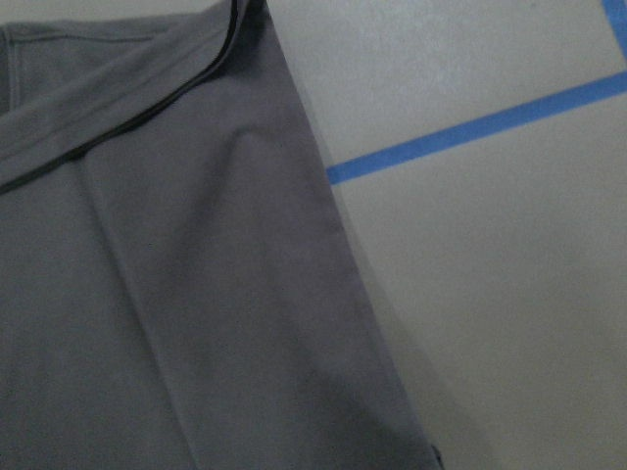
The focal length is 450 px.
The distance from the surface at (217, 65) to the surface at (65, 394) is 19.7cm.
Relative to the camera, the surface at (280, 316) sits at a depth of 22.6cm.
The camera's distance to the surface at (178, 37) comes out to 25.3cm.
In this image, the depth of the surface at (356, 31) is roughly 23.8cm.
Measured point to point, the surface at (95, 176) and the surface at (280, 316) are 13.1cm apart.
From the surface at (178, 37) to the surface at (309, 212) it is 12.6cm.
Looking through the camera, the surface at (309, 212) is about 22.9cm away.
